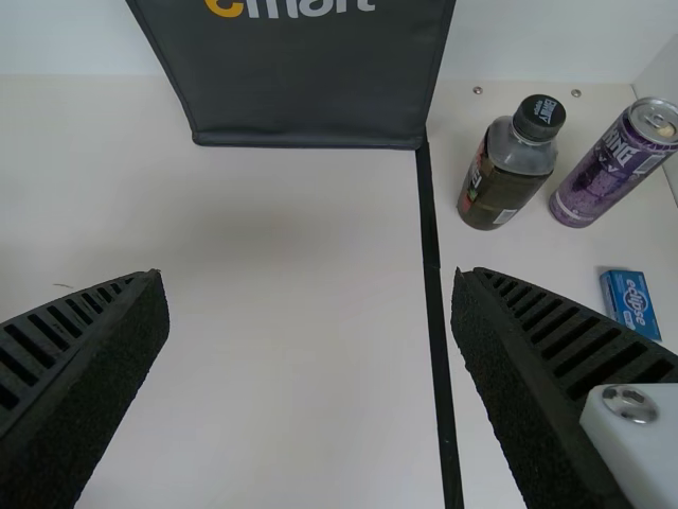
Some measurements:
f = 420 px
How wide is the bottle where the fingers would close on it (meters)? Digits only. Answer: 0.069
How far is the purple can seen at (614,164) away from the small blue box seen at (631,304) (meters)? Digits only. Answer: 0.151
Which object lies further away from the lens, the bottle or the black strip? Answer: black strip
